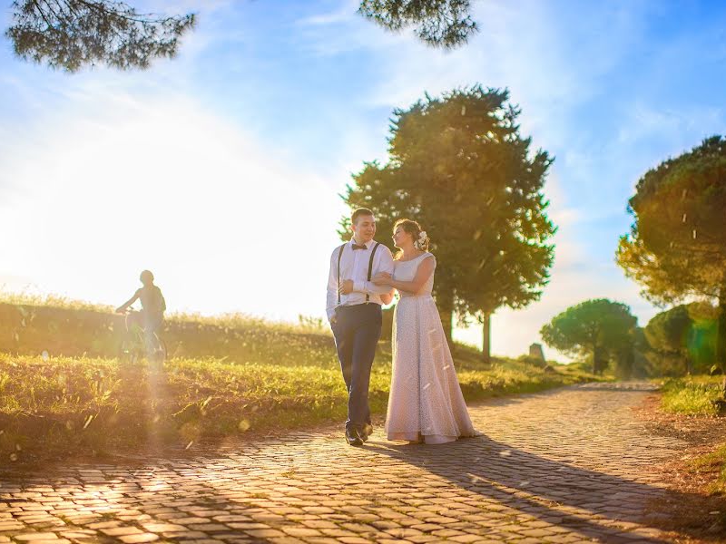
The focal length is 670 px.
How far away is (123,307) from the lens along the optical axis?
13.3 metres

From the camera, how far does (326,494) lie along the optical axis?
4.74 m

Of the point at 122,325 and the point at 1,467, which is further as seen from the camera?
the point at 122,325

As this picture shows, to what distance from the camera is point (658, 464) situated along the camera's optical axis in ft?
21.1

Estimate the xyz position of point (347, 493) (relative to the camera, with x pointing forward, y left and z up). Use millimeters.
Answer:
(4784, 112, -1574)

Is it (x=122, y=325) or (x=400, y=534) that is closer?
(x=400, y=534)

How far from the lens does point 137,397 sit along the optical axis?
8.38 metres

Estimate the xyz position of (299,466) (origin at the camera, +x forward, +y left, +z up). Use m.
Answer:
(5.97, 0.56, -1.72)

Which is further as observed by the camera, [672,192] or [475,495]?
[672,192]

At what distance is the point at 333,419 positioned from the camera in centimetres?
1003

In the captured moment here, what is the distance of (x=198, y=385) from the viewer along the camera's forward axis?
387 inches

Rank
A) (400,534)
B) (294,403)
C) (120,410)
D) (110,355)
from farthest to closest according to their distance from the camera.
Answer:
(110,355) → (294,403) → (120,410) → (400,534)

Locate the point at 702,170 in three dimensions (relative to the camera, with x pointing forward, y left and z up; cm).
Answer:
(2095, -1067, 318)

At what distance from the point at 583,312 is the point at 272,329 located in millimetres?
48492

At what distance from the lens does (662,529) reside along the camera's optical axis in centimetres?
402

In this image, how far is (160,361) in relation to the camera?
12993 mm

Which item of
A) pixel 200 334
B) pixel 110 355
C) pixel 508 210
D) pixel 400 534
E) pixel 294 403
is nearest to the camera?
pixel 400 534

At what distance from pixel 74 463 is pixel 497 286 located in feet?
77.7

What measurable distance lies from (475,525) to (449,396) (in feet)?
12.5

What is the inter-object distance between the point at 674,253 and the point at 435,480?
20.5 metres

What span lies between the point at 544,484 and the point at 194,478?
109 inches

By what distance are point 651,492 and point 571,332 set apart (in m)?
64.0

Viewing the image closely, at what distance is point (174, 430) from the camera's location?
25.5 ft
